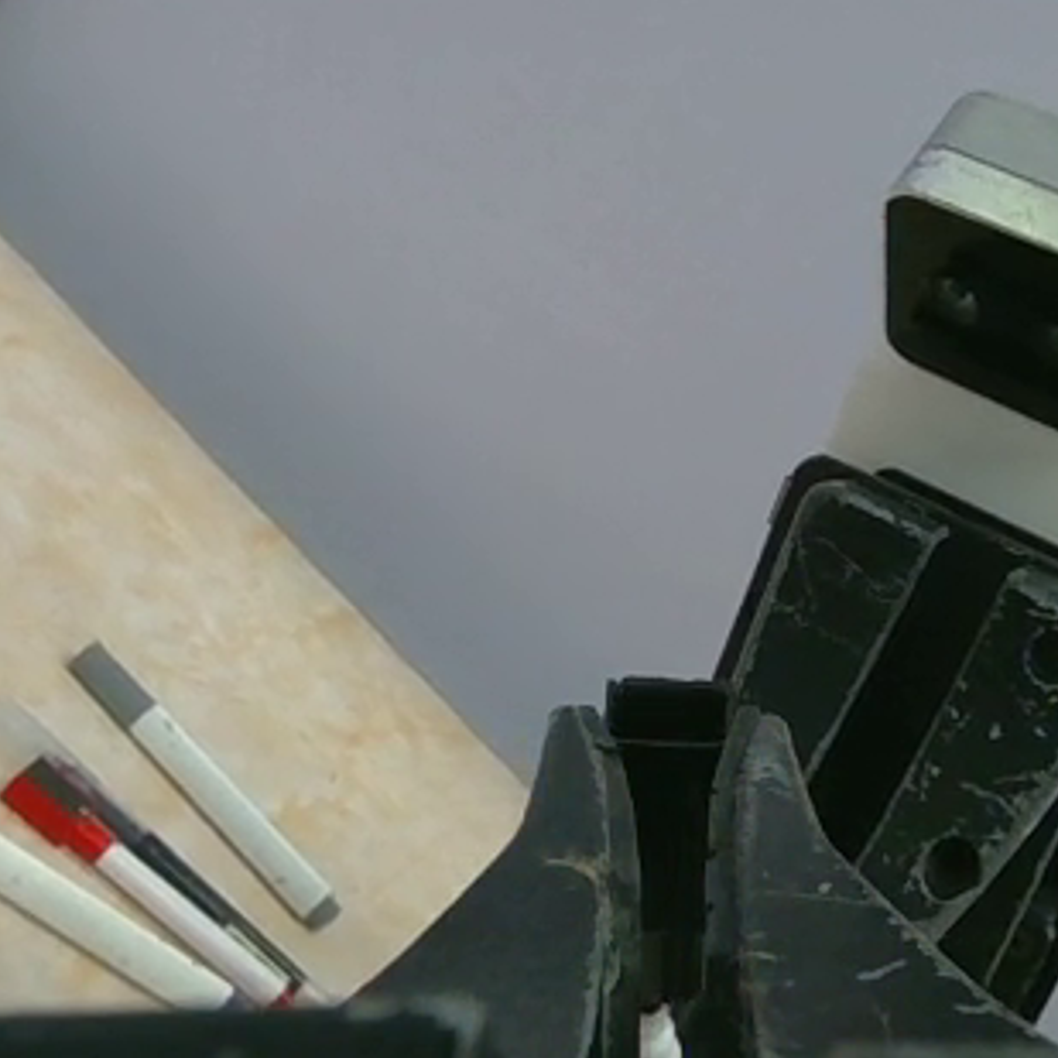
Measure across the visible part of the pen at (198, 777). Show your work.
Actual size: about 12.3 cm
Endpoints: (81, 651), (330, 919)
Size in pixels = sqrt((330 - 81)^2 + (919 - 651)^2) = 366 px
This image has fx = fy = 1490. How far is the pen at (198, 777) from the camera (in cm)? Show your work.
Distance = focal length * actual size / size in pixels = 1490 * 12.3 / 366 = 50.1 cm
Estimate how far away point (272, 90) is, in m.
0.733
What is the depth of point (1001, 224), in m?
0.202
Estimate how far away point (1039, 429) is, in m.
0.230
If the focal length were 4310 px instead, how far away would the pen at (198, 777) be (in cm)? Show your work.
Distance = focal length * actual size / size in pixels = 4310 * 12.3 / 366 = 144.8 cm
